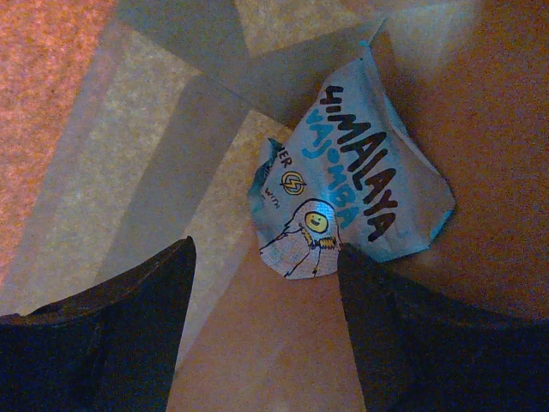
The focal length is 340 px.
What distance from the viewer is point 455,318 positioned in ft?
0.23

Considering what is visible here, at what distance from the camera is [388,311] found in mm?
86

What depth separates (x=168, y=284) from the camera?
0.11m

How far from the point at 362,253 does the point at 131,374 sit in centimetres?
8.5

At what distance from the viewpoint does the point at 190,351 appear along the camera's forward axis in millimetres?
213

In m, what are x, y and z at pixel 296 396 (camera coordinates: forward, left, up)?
(0.159, -0.013, -0.089)

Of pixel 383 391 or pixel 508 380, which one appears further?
pixel 383 391

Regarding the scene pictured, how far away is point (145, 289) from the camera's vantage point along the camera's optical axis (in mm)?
93

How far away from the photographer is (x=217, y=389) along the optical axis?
193 mm

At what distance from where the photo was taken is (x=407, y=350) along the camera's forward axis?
0.241 ft

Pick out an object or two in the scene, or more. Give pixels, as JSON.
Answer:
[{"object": "silver-blue packet", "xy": [360, 190]}]

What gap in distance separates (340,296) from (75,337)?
0.375 ft

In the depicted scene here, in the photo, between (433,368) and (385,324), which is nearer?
(433,368)

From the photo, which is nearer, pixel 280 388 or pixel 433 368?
pixel 433 368

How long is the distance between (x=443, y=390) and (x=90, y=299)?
0.266 ft

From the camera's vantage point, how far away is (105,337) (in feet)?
0.23

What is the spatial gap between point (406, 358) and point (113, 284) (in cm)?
7.8

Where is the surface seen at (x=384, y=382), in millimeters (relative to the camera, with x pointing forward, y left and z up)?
(88, -31, -46)
